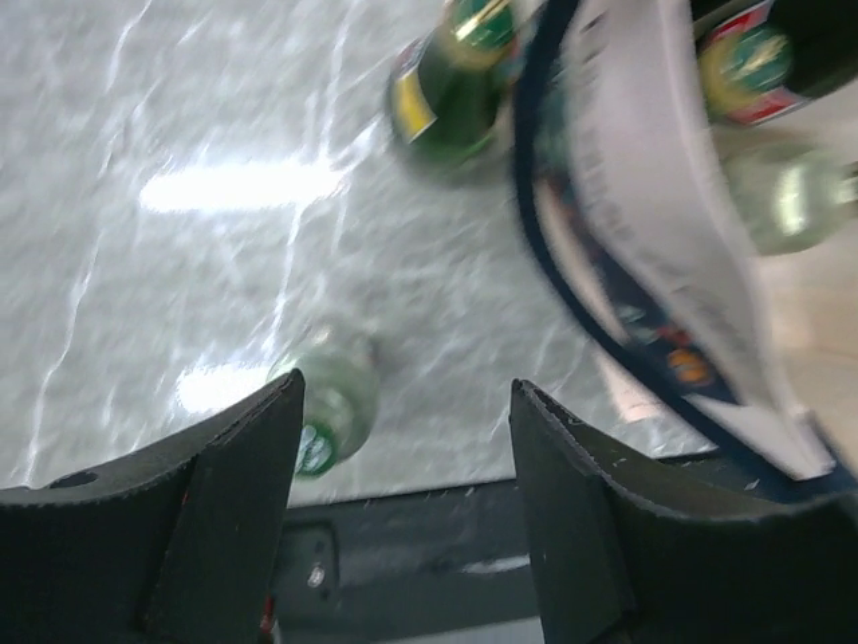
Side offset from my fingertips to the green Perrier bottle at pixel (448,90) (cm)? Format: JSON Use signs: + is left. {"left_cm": -1.3}
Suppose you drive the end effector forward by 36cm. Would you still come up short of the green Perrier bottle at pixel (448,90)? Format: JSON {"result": false}
